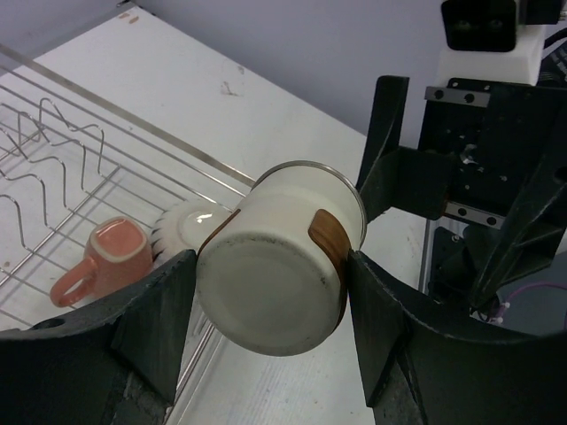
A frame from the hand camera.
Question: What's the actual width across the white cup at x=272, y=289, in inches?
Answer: 2.1 in

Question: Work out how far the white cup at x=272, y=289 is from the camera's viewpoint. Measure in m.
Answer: 0.138 m

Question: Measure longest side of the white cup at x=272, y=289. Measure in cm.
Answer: 10.2 cm

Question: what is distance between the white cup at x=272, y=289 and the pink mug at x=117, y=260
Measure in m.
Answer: 0.213 m

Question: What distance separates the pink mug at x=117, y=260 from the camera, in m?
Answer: 0.297 m

